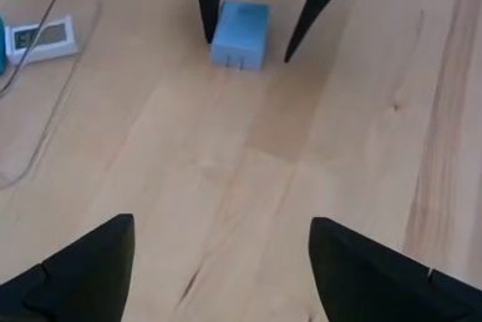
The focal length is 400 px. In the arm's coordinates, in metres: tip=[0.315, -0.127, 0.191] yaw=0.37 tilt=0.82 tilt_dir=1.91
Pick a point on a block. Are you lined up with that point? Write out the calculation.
Block: pixel (241, 35)
Going straight down, the gripper lands at: (190, 316)
Error right in the image ≈ 0.047 m
Error up in the image ≈ 0.232 m
Image right, in the arm's axes = (cos(yaw), sin(yaw)) = (cos(0.37), sin(0.37)) = (0.932, 0.362)
Image up, in the arm's axes = (-sin(yaw), cos(yaw)) = (-0.362, 0.932)
Move = error right · image right + error up · image up = 0.047 · (0.932, 0.362) + 0.232 · (-0.362, 0.932) = (-0.040, 0.233) m
Goal = tip + move = (0.315, -0.127) + (-0.040, 0.233) = (0.275, 0.106) m
Length of the move = √((-0.040)² + 0.233²) = 0.236 m
Lined up (within 0.02 m)? 0.236 ≥ 0.02, so no
